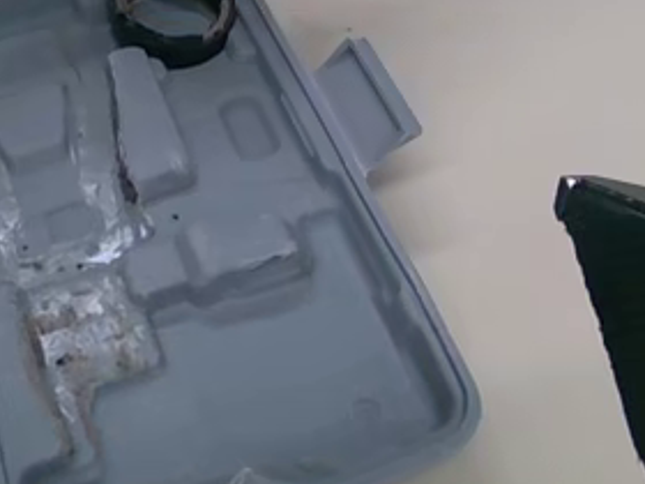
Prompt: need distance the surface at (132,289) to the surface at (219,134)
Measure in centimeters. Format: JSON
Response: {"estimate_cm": 6.0}

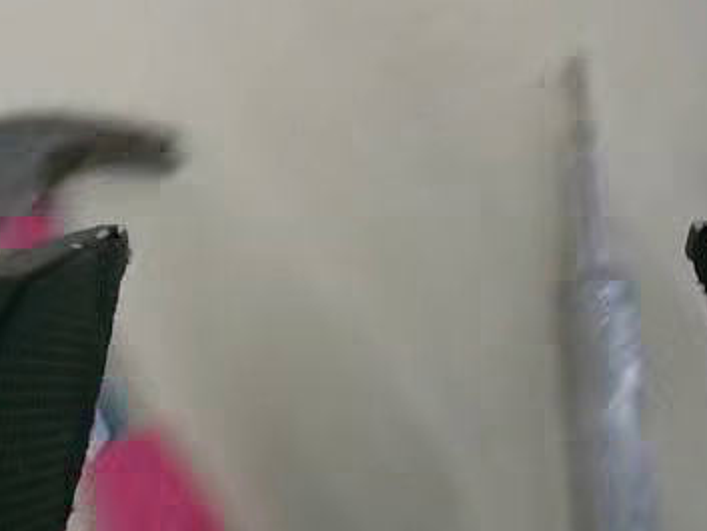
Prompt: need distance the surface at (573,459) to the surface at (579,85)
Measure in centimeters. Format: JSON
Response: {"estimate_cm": 9.8}

